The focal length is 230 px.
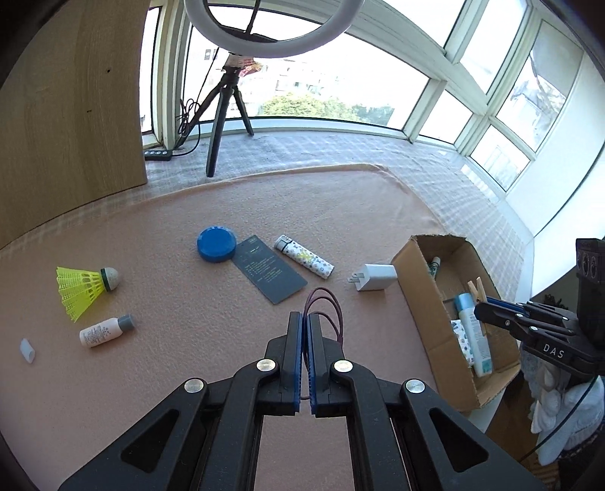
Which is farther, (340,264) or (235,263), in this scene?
(340,264)

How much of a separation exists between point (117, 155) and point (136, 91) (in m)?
0.105

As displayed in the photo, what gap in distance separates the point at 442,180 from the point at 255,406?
86.1cm

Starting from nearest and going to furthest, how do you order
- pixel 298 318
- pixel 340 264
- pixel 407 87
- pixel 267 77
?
pixel 298 318 → pixel 340 264 → pixel 267 77 → pixel 407 87

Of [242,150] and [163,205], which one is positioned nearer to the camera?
[163,205]

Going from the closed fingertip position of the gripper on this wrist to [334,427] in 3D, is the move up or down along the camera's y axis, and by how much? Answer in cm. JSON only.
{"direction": "down", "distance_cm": 14.0}

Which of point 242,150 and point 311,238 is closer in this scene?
point 311,238

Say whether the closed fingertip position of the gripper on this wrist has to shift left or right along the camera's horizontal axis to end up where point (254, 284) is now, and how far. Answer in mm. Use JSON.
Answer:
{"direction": "left", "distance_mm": 57}

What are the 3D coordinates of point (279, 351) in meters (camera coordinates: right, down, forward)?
(-0.010, 0.038, 0.088)

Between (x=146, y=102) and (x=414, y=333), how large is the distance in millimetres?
629

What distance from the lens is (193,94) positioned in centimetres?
33.7

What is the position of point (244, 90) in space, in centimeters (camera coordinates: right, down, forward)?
(-13.9, -39.0, 42.8)

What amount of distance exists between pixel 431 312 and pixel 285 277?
0.637 ft

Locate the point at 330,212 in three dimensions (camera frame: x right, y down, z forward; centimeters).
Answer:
(4.5, -7.6, 38.2)

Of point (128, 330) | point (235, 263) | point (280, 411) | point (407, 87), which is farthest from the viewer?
point (407, 87)

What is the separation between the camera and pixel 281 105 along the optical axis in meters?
0.515

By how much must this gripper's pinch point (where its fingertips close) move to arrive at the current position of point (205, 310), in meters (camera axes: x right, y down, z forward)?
(-0.106, 0.022, 0.102)

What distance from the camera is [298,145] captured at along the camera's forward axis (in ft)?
1.666

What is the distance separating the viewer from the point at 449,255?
15.07 inches

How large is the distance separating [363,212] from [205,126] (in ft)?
1.288

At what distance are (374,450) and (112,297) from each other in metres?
0.289

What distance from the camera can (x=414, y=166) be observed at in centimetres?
66.3

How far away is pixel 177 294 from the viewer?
232 millimetres

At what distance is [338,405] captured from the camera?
62mm

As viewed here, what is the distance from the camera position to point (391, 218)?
42.4cm

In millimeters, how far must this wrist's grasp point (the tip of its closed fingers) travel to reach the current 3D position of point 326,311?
148

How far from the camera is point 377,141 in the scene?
691 mm
